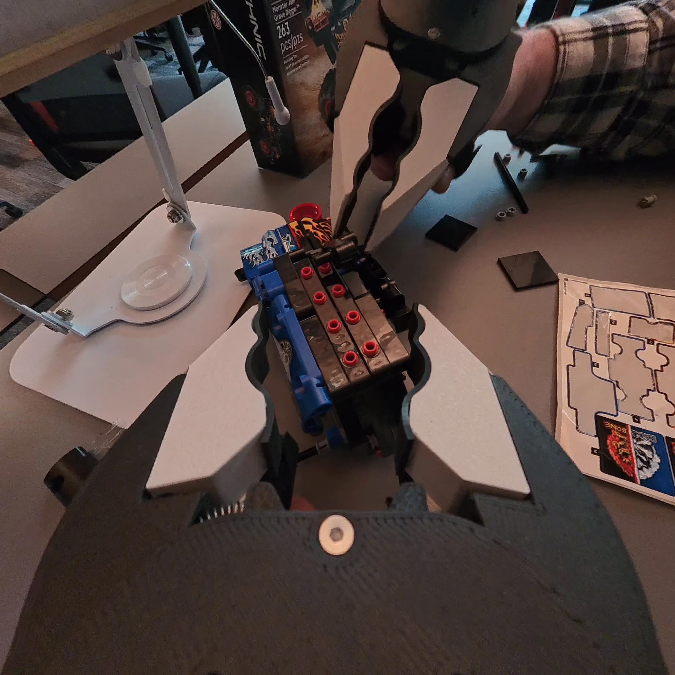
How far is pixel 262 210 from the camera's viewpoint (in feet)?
1.00

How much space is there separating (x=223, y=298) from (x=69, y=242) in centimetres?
22.1

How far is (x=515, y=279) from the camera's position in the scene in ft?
0.72

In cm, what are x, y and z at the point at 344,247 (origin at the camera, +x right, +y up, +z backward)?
(0.3, 4.1, -13.2)

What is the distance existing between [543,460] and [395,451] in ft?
0.23

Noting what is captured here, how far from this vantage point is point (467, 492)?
60mm

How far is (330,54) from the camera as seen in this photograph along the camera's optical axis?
0.891ft

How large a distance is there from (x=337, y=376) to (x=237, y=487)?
0.160ft

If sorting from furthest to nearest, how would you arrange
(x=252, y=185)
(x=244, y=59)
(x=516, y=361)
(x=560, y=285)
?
(x=252, y=185) → (x=244, y=59) → (x=560, y=285) → (x=516, y=361)

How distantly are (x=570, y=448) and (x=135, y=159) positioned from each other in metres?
0.56

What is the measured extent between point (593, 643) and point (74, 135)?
4.426ft

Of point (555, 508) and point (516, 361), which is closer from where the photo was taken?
point (555, 508)

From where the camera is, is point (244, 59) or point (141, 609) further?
point (244, 59)

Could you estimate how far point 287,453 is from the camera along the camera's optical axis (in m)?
0.17

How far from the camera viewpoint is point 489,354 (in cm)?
19.3

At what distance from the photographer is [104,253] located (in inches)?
11.78

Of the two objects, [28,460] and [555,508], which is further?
[28,460]

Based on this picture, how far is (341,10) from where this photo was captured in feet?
0.85

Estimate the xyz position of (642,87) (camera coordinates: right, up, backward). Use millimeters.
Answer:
(229, 187, -212)

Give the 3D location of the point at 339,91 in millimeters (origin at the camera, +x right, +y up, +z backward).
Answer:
(1, 134, -155)

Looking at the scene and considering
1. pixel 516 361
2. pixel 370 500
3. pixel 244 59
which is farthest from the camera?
pixel 244 59

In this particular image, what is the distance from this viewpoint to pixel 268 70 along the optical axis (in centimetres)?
24.7

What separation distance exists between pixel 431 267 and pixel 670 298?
0.16m
